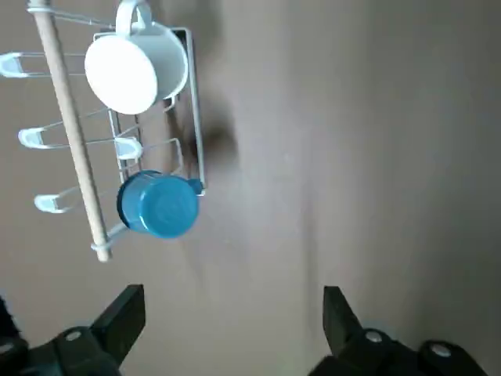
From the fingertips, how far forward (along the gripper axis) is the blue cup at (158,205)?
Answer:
Approx. 5.6 in
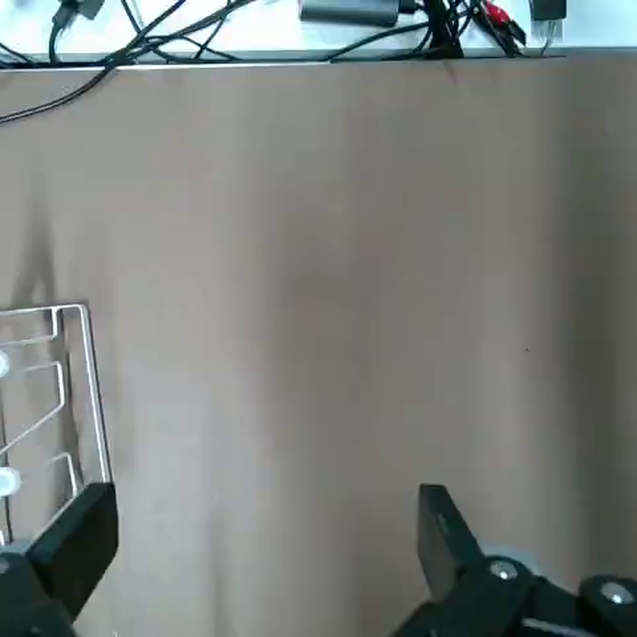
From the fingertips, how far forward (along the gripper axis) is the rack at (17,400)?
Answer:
Approx. 13.0 in
